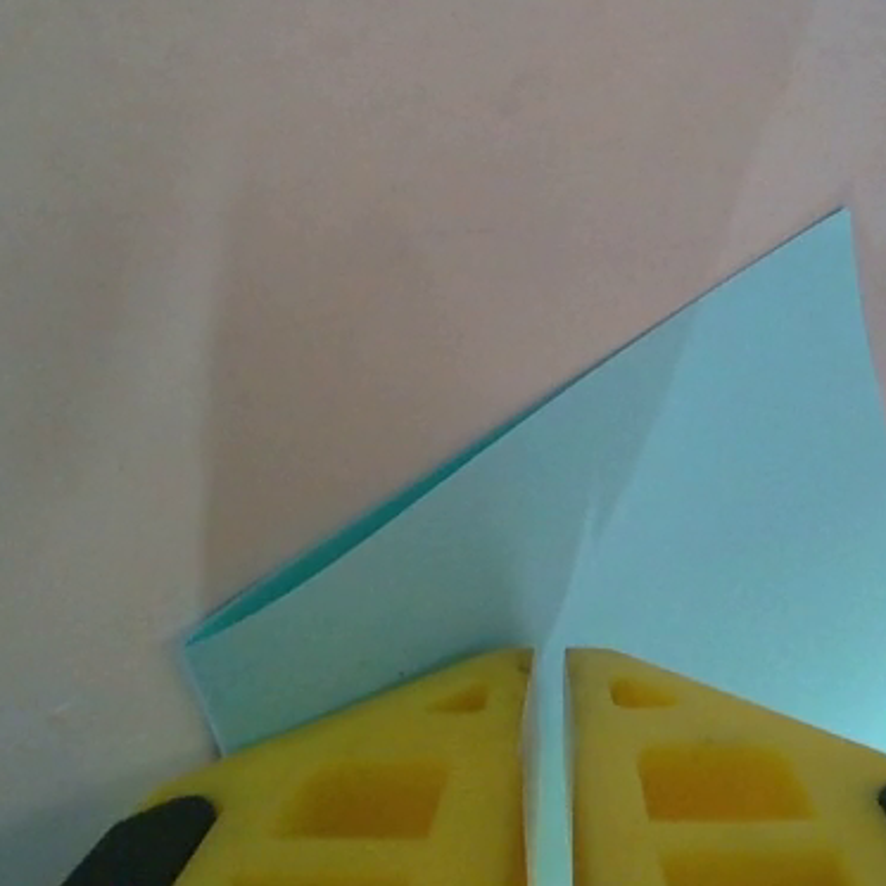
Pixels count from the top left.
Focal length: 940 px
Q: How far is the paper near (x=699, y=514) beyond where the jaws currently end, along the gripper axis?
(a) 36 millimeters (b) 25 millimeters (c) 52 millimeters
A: b
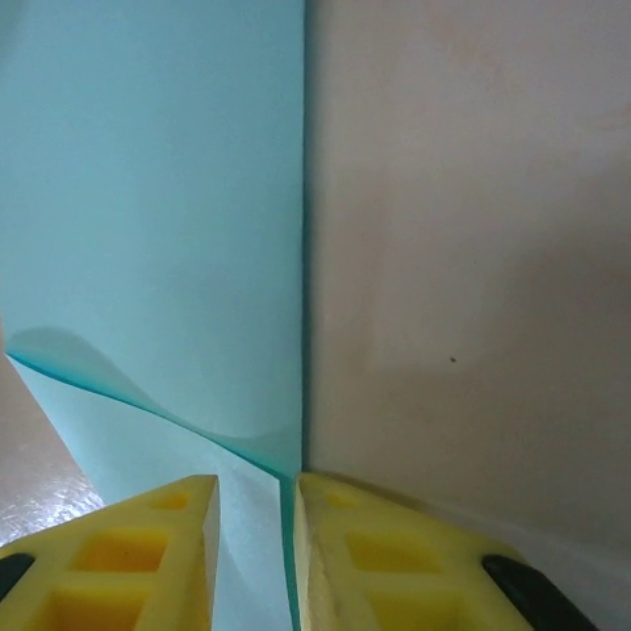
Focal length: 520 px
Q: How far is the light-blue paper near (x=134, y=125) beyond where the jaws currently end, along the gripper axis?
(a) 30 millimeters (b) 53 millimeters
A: a
